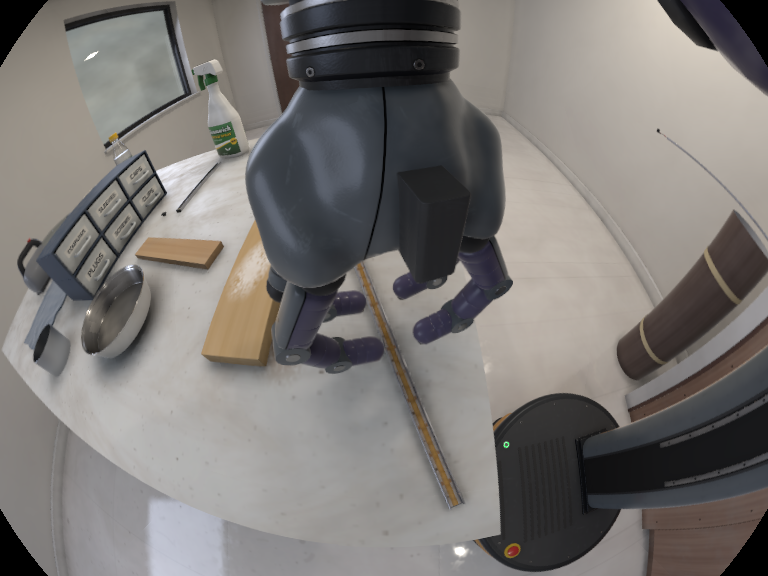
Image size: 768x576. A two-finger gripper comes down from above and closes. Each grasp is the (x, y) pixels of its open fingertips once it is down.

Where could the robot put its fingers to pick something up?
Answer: [[158, 269], [183, 236]]

